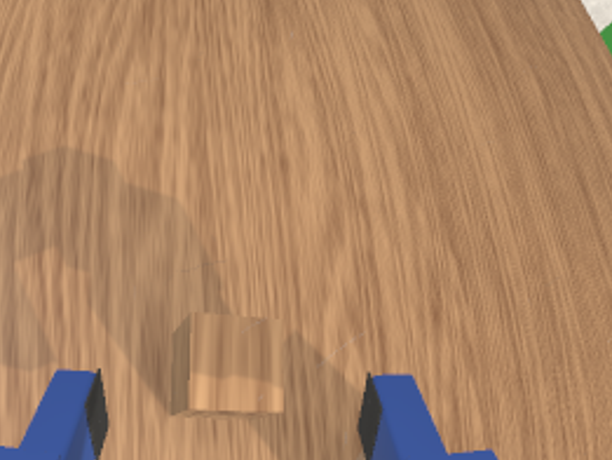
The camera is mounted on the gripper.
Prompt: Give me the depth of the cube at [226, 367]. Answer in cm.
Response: Judging by eye, the cube at [226, 367] is 15.9 cm from the camera.

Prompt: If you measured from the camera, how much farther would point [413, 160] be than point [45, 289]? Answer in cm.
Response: Along the viewing axis, point [413, 160] lies beyond point [45, 289] by 10.4 cm.

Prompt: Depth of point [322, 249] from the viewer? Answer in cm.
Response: The depth at point [322, 249] is 22.9 cm.

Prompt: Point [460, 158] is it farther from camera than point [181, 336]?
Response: Yes

